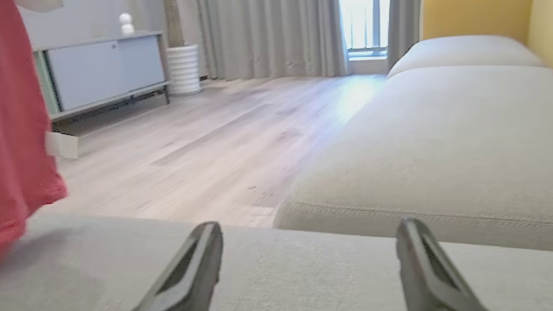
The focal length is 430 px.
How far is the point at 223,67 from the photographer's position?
4.134m

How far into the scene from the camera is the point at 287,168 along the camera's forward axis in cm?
168.2

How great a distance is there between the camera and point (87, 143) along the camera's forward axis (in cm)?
232.6

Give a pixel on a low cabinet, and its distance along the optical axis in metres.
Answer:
[102,67], 2.616 metres

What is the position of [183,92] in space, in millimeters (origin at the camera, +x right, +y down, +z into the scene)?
(-720, -485, 3492)

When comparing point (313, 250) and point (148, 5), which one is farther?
point (148, 5)

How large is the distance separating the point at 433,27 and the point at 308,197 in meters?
2.325

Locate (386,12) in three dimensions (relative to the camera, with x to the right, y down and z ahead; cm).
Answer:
(88.7, -113.8, 353.1)

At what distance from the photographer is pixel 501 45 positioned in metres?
1.840

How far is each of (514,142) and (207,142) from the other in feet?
5.497

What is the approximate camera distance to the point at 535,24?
2.067 metres

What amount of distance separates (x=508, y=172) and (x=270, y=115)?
209.9 cm

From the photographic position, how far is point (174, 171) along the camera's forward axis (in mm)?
1793

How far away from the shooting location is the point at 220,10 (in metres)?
3.980

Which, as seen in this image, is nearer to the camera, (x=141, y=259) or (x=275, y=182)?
(x=141, y=259)

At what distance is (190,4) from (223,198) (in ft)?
9.222

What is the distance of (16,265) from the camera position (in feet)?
1.330

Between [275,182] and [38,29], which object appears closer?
[275,182]
